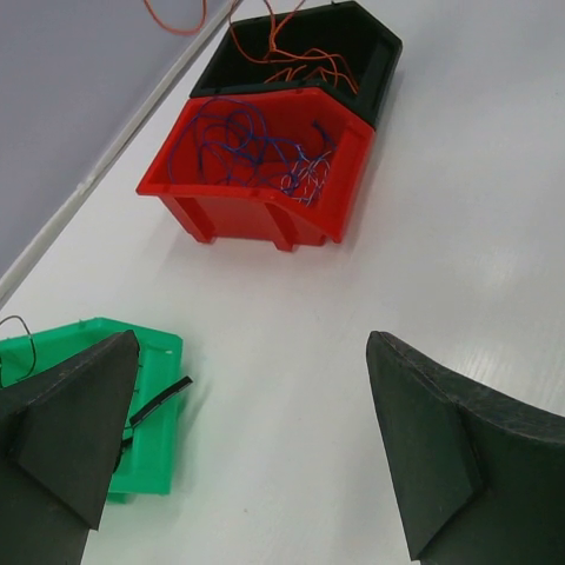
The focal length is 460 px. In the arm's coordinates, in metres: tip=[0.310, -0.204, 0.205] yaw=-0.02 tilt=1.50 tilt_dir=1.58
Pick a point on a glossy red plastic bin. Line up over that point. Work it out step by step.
Glossy red plastic bin: at (212, 211)
Going straight down, the gripper lands at: (373, 470)
Gap right in the image ≈ -0.103 m
Gap up in the image ≈ 0.217 m
Image right, in the arm's axes = (cos(yaw), sin(yaw)) = (cos(-0.02), sin(-0.02)) = (1.000, -0.020)
Image up, in the arm's axes = (-sin(yaw), cos(yaw)) = (0.020, 1.000)
Move = gap right × image right + gap up × image up = -0.103 × (1.000, -0.020) + 0.217 × (0.020, 1.000) = (-0.099, 0.219) m
New position = tip + move = (0.310, -0.204) + (-0.099, 0.219) = (0.211, 0.015) m
Length of the move = √((-0.099)² + 0.219²) = 0.240 m
Lined up before the move (within 0.02 m)? 0.240 ≥ 0.02, so no
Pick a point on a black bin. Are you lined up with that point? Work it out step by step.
Black bin: at (334, 28)
Going straight down, the gripper lands at: (373, 470)
Gap right in the image ≈ 0.029 m (measured parallel to the ground, though from here the point appears left of the landing spot)
Gap up in the image ≈ 0.397 m
Image right, in the arm's axes = (cos(yaw), sin(yaw)) = (cos(-0.02), sin(-0.02)) = (1.000, -0.020)
Image up, in the arm's axes = (-sin(yaw), cos(yaw)) = (0.020, 1.000)
Move = gap right × image right + gap up × image up = 0.029 × (1.000, -0.020) + 0.397 × (0.020, 1.000) = (0.037, 0.396) m
New position = tip + move = (0.310, -0.204) + (0.037, 0.396) = (0.347, 0.192) m
Length of the move = √(0.037² + 0.396²) = 0.398 m
Lined up (within 0.02 m)? 0.398 ≥ 0.02, so no
